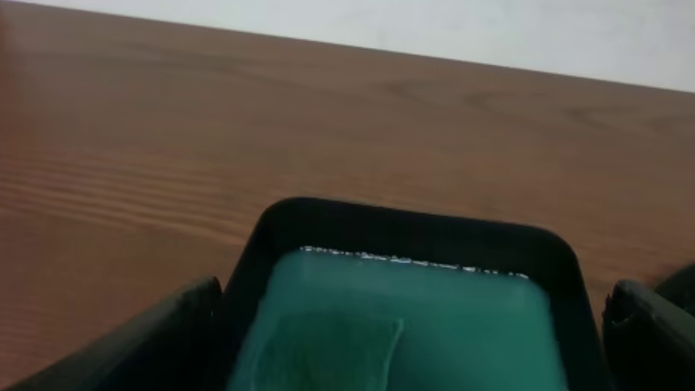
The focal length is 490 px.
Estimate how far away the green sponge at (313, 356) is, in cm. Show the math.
Actual size ≈ 6.6 cm
Opposite edges: (260, 356), (391, 356)
Size in pixels = 391 - 260 = 131 px
Depth = focal length · actual size / size in pixels = 490 · 6.6 / 131 = 24.7 cm
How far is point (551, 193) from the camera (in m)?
0.41
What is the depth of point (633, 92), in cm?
59.2
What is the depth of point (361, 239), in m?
0.32
